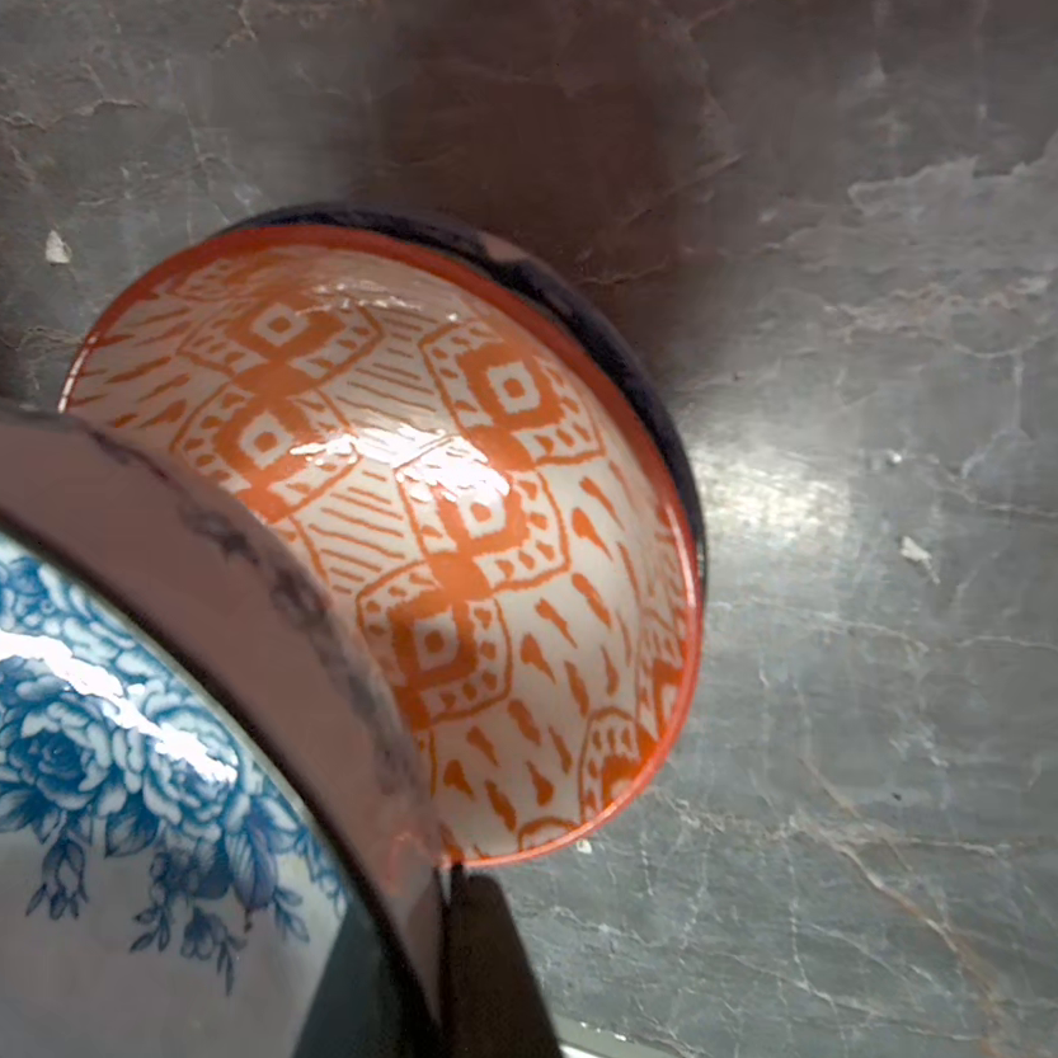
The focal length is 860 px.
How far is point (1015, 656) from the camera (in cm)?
18.6
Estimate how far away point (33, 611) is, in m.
0.133
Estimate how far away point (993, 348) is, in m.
0.163
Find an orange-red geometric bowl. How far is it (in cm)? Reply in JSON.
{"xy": [399, 513], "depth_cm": 19.5}
